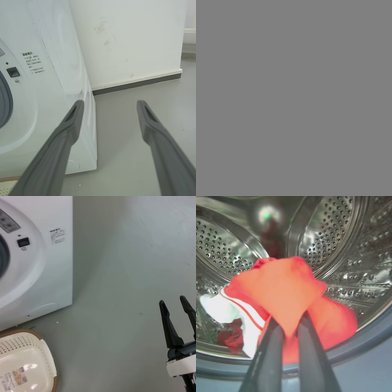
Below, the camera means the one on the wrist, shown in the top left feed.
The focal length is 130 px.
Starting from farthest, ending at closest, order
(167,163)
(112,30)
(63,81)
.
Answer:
(112,30)
(63,81)
(167,163)

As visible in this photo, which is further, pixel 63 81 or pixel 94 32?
pixel 94 32

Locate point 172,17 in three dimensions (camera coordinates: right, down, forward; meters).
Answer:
(0.452, -0.488, 0.764)

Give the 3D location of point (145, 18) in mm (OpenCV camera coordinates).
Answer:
(284, -479, 769)

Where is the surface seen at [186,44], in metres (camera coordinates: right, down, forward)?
(1.002, -0.610, 1.420)

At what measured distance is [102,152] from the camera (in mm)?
651

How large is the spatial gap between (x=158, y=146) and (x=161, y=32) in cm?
93.7

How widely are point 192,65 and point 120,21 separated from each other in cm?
80.9

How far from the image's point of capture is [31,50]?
28.1 cm

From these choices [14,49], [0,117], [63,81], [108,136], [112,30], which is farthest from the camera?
[112,30]

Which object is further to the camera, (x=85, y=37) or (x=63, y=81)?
(x=85, y=37)

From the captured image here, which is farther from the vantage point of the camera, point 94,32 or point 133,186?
point 94,32

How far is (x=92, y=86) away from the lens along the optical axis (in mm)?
1039

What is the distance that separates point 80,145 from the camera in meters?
0.459

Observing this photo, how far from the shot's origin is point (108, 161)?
1.992 feet

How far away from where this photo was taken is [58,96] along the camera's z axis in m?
0.348

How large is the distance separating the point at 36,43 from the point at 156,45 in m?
0.815

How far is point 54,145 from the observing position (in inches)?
2.85

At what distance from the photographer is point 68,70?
0.430m

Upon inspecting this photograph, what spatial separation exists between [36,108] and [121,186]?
43.1 cm

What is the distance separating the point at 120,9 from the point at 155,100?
59.7 centimetres

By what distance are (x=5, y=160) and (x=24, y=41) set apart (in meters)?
0.444

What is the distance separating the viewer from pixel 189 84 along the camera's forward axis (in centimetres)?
92.9
